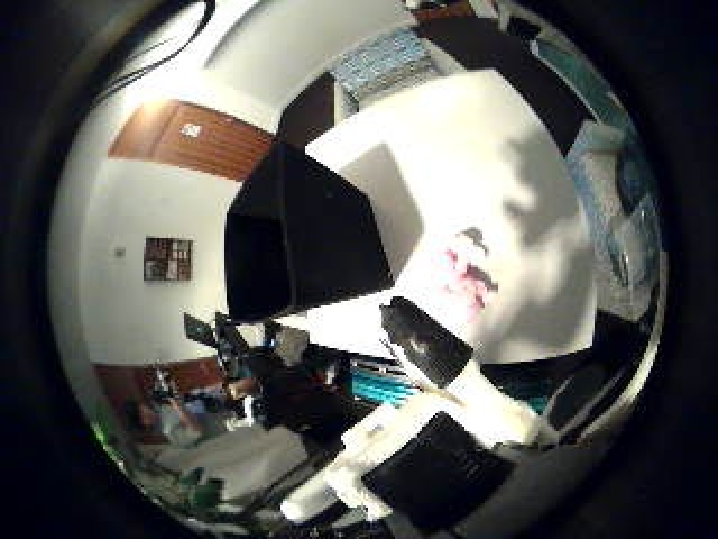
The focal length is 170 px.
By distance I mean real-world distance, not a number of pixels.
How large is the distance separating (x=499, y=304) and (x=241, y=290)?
0.566 meters

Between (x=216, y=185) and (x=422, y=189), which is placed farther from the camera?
(x=216, y=185)

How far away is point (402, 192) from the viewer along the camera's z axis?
0.400m

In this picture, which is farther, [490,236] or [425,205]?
[425,205]

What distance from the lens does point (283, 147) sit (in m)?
0.229

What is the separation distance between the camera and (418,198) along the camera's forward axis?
0.376 meters

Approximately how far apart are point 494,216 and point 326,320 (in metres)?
0.528

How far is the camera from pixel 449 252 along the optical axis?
265 mm

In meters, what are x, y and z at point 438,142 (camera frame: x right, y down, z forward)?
(0.211, -0.313, 0.342)

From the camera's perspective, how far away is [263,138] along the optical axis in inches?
96.36

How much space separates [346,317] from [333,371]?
903mm

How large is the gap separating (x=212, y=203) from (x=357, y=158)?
2618 mm

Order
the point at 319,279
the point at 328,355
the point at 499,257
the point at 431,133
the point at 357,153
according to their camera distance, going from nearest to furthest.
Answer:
1. the point at 319,279
2. the point at 499,257
3. the point at 431,133
4. the point at 357,153
5. the point at 328,355

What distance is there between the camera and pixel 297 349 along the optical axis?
50.21 inches

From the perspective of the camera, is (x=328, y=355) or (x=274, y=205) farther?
(x=328, y=355)

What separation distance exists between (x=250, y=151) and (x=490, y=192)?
3465mm

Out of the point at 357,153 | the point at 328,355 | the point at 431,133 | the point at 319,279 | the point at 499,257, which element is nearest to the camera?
the point at 319,279

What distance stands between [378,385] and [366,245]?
1.409 feet

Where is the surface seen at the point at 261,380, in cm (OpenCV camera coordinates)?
(-47.2, 57.5, 67.3)

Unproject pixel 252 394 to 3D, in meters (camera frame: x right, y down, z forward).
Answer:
(-0.519, 0.646, 0.631)

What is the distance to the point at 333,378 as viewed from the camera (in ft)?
3.654

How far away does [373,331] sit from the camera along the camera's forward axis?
1.406 ft

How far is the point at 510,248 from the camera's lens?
25.9 centimetres
